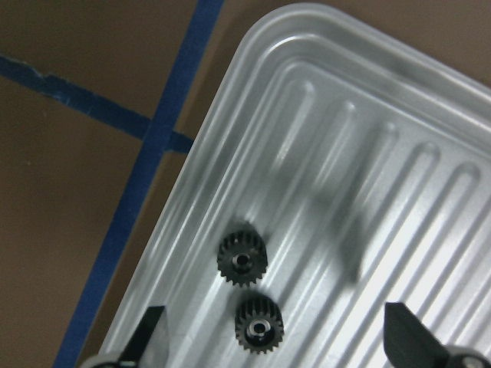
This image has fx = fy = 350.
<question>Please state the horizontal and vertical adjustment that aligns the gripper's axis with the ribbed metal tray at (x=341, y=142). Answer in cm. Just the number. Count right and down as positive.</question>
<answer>(+2.8, -7.7)</answer>
